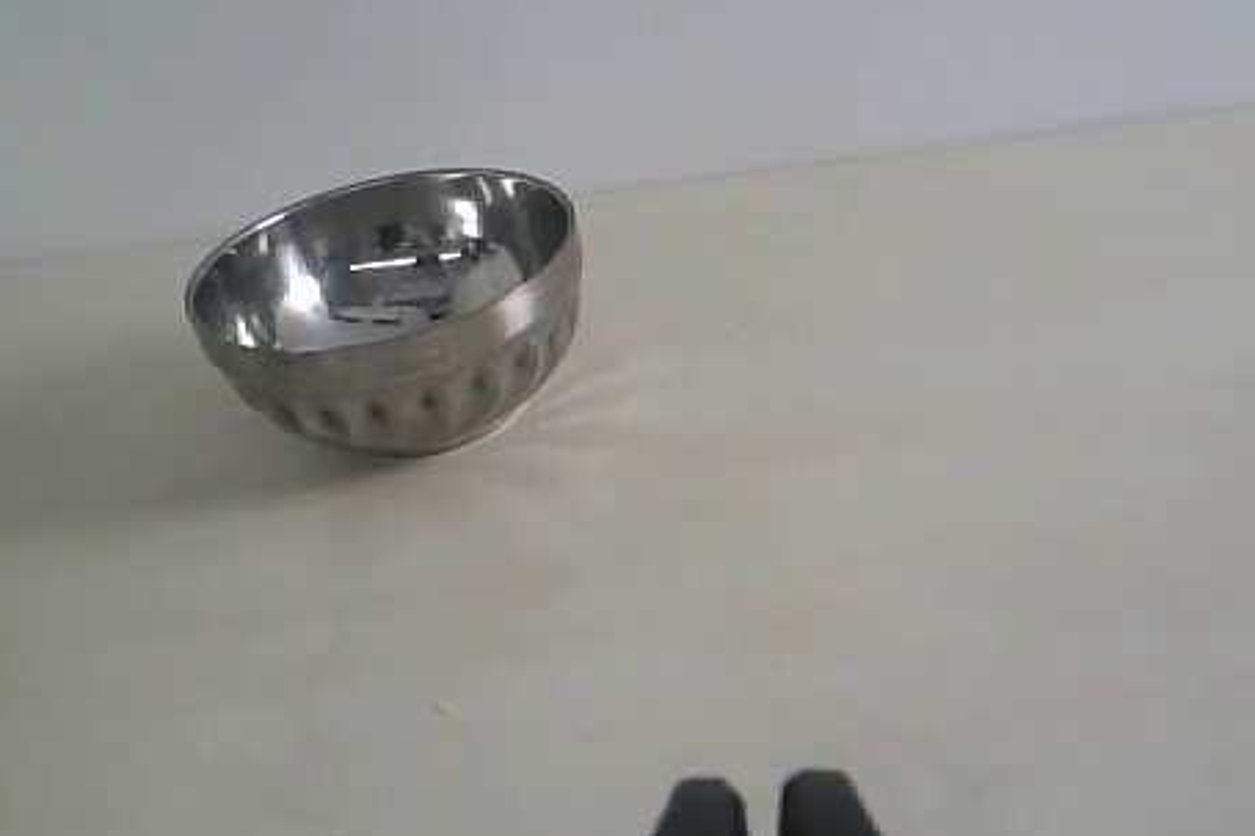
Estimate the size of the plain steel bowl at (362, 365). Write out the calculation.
Actual span ~ 12.1 cm
Opposite edges: (215, 363), (581, 271)
Apparent span = sqrt((581 - 215)**2 + (363 - 271)**2) = 377 px
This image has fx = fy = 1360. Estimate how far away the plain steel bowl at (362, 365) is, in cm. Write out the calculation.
Depth = focal length * actual span / apparent span = 1360 * 12.1 / 377 = 43.6 cm
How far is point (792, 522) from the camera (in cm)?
43.7
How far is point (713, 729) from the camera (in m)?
0.367
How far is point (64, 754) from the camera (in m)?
0.391
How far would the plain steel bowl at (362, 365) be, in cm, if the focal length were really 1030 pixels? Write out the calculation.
Depth = focal length * actual span / apparent span = 1030 * 12.1 / 377 = 33.1 cm
